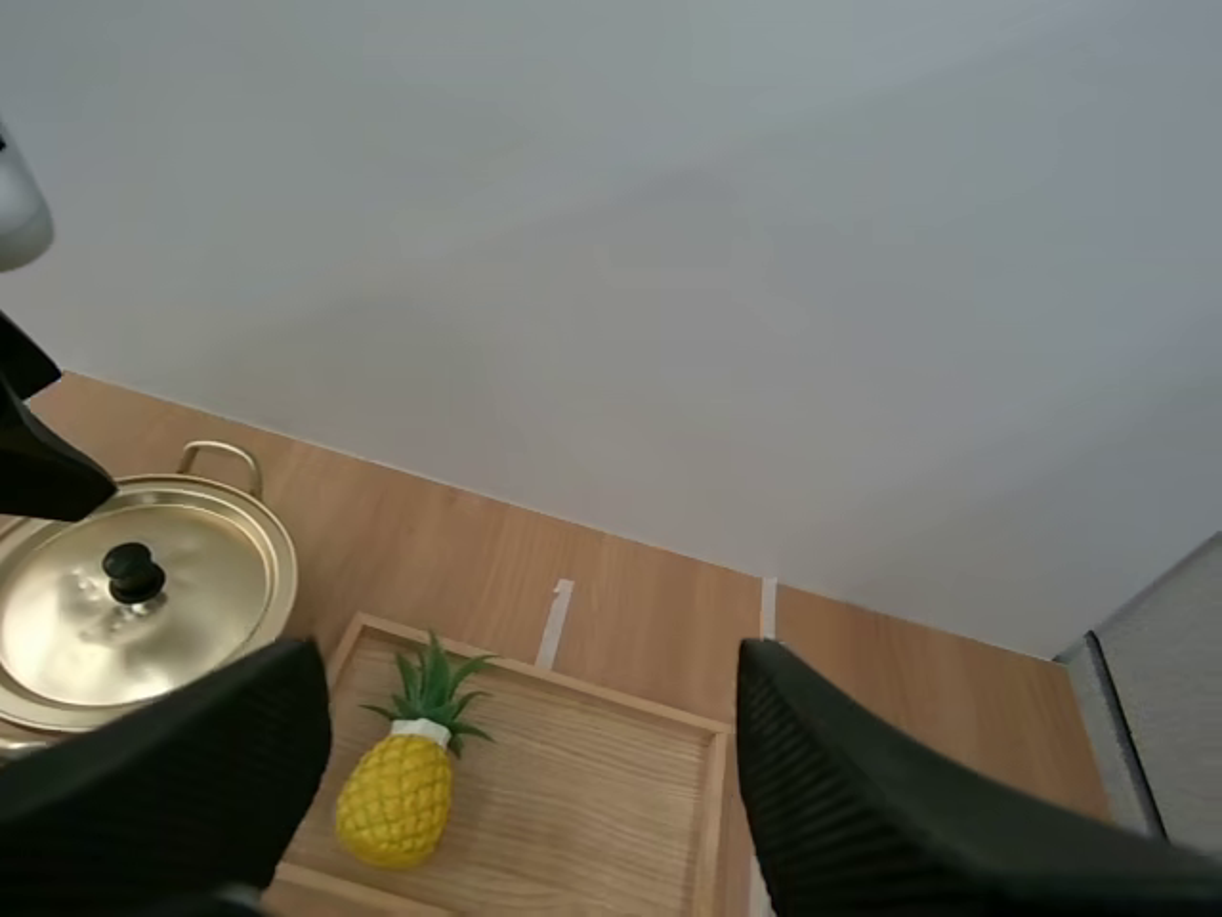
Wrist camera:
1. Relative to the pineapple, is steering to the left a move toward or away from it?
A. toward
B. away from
A. toward
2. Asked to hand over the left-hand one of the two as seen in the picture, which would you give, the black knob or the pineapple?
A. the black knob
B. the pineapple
A. the black knob
